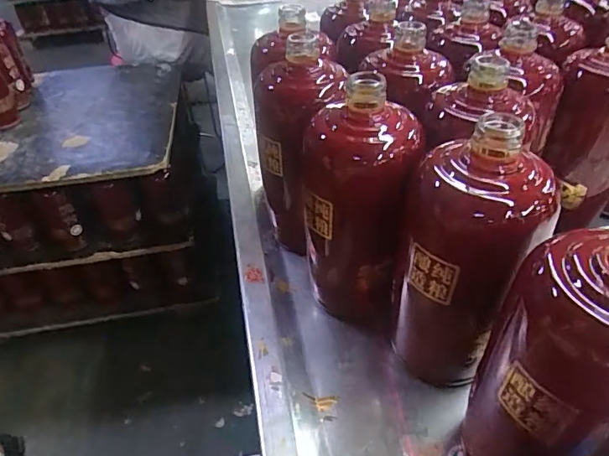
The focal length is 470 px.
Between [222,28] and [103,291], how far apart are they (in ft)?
2.278

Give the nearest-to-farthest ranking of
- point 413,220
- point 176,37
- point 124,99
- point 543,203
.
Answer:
point 543,203 → point 413,220 → point 124,99 → point 176,37

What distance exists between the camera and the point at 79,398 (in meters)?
1.282

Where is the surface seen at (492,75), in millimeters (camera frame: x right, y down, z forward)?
(126, -102, 317)

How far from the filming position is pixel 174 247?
3.513 feet

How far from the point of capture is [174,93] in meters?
1.222

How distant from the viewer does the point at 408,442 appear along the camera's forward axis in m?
0.314

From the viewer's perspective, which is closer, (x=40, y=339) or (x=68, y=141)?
(x=68, y=141)

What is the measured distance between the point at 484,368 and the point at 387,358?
0.082 meters

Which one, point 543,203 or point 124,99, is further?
point 124,99

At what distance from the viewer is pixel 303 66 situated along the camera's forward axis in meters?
0.365

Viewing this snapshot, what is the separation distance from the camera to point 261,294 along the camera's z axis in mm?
411

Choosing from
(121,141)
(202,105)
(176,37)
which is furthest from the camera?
(202,105)

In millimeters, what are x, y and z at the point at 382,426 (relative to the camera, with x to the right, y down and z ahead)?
(53, 135, 321)

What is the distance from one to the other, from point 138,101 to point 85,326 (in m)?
0.602

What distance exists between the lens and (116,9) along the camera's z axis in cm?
142.4

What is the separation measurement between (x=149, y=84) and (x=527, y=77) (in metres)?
1.144

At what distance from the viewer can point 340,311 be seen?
15.42 inches

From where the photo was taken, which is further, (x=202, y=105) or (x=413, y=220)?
(x=202, y=105)

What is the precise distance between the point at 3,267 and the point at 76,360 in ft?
1.150

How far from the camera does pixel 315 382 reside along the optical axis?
349 millimetres

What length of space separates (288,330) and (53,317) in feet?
3.382

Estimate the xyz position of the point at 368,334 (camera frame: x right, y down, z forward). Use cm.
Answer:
(5.1, 8.5, 37.7)
